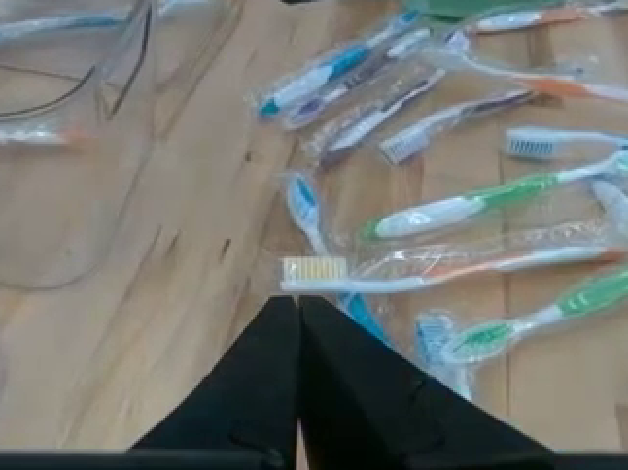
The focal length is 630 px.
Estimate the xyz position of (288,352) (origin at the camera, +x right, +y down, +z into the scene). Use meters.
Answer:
(-0.003, 0.015, 0.082)

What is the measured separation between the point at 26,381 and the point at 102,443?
0.149ft

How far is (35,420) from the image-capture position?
0.799 ft

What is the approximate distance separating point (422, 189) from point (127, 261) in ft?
0.555

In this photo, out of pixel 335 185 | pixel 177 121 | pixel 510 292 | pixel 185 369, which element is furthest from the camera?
pixel 177 121

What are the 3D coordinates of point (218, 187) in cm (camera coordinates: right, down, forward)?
(-5.4, -2.7, 35.2)

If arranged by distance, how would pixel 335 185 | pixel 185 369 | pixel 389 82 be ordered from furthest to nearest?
pixel 389 82, pixel 335 185, pixel 185 369

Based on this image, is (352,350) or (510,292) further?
(510,292)

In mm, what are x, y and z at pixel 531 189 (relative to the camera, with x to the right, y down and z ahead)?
(120, -26, 365)

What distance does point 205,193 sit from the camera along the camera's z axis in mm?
349

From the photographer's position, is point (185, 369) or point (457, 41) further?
point (457, 41)

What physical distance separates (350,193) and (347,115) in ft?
0.240

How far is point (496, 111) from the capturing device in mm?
428

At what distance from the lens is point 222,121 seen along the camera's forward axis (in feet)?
1.303

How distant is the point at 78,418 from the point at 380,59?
0.329 m

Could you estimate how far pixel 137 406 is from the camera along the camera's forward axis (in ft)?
0.829

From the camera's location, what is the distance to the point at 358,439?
2.82 inches

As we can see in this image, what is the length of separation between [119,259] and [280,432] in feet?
0.863

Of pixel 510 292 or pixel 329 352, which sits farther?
pixel 510 292

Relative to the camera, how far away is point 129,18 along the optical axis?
1.575 ft

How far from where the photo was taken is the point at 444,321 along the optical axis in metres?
0.293

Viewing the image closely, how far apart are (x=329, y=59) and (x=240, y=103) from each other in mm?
83

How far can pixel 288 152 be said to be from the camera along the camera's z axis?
0.381 metres
